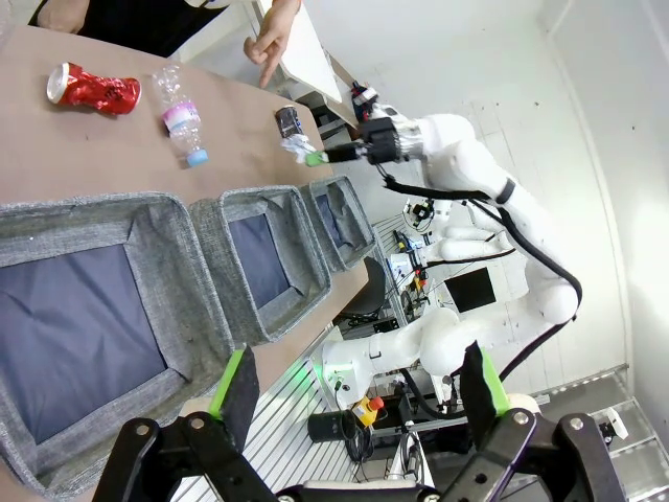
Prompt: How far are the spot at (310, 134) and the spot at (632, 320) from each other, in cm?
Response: About 384.4 centimeters.

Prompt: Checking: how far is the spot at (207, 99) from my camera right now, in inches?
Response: About 25.7 inches.

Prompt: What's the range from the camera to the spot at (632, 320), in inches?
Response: About 121.2 inches.

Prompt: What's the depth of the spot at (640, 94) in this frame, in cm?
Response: About 186.7 centimeters.

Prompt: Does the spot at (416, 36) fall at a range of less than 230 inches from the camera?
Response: Yes.

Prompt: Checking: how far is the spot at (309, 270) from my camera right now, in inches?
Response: About 29.7 inches.

